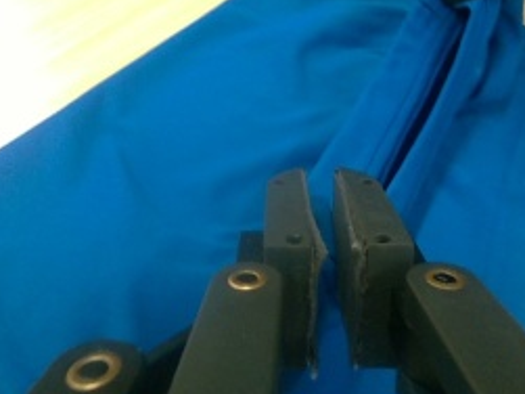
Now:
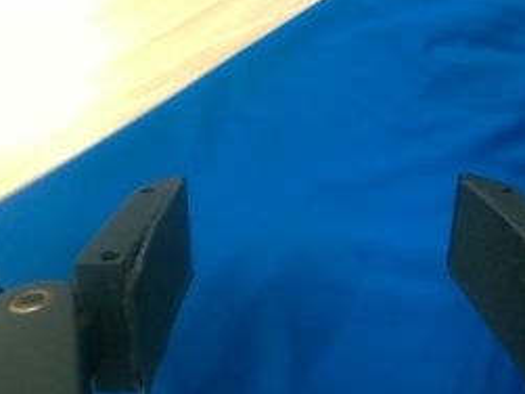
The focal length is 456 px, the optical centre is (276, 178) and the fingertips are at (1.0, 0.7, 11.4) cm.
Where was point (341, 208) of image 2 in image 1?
[212, 208]
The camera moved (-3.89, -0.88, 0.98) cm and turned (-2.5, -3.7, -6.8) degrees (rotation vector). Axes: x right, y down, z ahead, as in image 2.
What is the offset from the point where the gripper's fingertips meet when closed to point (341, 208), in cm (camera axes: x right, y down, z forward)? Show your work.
Same point in image 1: (212, 208)
Lens distortion: small
With the camera's turn undone = (212, 208) rotated by (2.5, 3.7, 6.8) degrees = (240, 182)
Parallax in x = 240 − 341 = -101 px
Pixels from centre = 240 − 276 = -36 px
Depth = (focal length × move right − pixels from centre × move ahead) ÷ parallax = (456 × (-3.89) − (-36) × 0.98) ÷ (-101) = (-1773.84 − (-35.28)) ÷ (-101) = -1738.56 ÷ (-101) = 17.2 cm
Right of the camera = (x − centre x) × depth ÷ focal length = (341 − 276) × 17.2 ÷ 456 = 2.5 cm
Down from the camera = (y − centre y) × depth ÷ focal length = (208 − 178) × 17.2 ÷ 456 = 1.1 cm
Offset = (right, down, depth) − fingertips = (2.5, 1.1, 17.2) − (1.0, 0.7, 11.4) = (1.5, 0.4, 5.8) cm
Would closing now pinch that exact spot? no
